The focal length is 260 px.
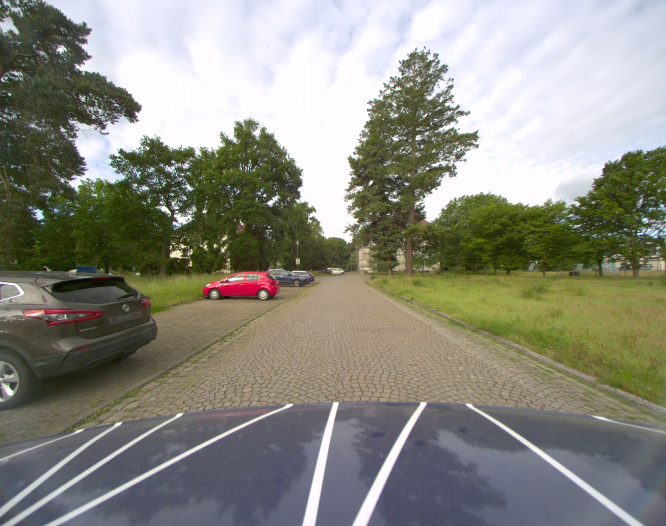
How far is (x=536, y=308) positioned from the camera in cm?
902

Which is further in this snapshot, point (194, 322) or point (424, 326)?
point (194, 322)

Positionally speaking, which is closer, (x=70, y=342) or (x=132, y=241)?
(x=70, y=342)

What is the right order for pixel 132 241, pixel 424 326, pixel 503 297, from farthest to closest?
pixel 132 241 > pixel 503 297 > pixel 424 326

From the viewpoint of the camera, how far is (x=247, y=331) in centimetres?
731

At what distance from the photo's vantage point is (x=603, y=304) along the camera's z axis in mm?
10249

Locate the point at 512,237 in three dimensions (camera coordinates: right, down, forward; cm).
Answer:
(2462, -345, 3544)

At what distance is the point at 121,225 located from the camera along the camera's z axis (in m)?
29.2

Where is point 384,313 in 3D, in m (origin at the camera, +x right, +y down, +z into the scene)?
(1.92, 1.86, 9.49)

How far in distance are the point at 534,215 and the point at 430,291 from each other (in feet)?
91.2

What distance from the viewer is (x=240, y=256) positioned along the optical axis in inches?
1739

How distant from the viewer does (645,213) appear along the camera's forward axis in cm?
2264

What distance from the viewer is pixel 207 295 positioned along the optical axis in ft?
43.9

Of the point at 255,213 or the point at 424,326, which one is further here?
the point at 255,213

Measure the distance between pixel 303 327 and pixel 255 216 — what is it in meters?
35.1

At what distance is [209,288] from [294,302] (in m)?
4.40

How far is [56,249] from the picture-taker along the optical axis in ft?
135

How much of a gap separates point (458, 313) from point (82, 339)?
8996mm

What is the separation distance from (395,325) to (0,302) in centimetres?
740

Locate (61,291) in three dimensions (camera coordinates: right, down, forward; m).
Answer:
(-3.57, 0.38, 3.45)

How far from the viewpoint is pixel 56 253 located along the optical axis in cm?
4100

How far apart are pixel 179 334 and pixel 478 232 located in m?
43.3

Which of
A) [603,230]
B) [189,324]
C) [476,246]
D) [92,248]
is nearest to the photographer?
[189,324]
